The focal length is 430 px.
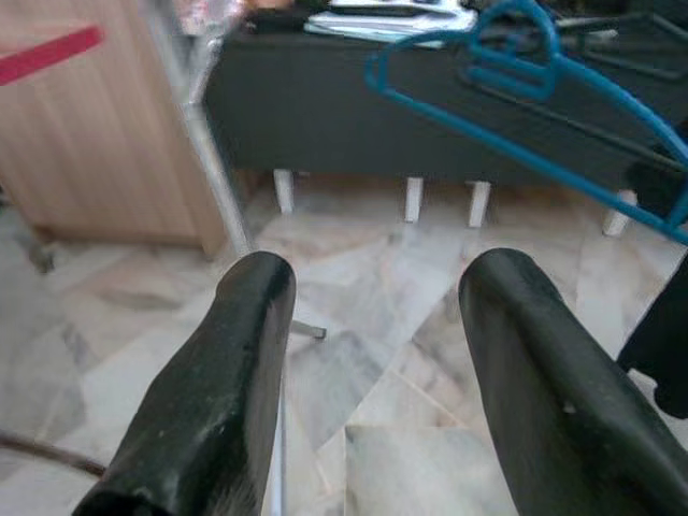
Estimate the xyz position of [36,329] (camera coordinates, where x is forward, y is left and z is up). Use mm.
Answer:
(957, 698, -163)

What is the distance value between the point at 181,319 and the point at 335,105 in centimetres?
59.8

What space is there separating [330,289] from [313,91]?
45.8cm

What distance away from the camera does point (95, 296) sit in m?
1.033

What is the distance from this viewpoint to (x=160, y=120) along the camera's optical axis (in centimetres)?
88.5

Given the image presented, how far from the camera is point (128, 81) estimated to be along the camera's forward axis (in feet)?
2.757

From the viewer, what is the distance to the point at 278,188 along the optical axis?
1.218m

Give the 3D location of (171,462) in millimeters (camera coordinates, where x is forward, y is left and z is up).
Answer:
(72, 29, -35)

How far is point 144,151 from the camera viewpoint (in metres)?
0.936

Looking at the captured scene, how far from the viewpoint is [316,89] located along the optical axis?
0.939 metres

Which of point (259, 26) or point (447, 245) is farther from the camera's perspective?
point (447, 245)

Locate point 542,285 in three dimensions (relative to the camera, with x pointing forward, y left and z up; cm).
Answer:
(9.1, -4.2, -0.6)

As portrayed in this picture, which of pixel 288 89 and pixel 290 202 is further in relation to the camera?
pixel 290 202

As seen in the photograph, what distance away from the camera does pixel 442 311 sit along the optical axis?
100.2 centimetres

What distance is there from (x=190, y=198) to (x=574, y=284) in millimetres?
953

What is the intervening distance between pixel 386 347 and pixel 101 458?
577 mm

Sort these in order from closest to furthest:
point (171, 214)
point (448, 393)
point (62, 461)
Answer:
point (62, 461)
point (448, 393)
point (171, 214)

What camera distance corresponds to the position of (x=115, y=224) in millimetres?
1096

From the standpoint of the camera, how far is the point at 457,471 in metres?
0.739

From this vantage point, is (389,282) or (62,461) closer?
(62,461)

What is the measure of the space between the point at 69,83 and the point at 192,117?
71.5cm

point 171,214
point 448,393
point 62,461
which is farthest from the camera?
point 171,214

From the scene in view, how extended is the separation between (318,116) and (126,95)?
402mm
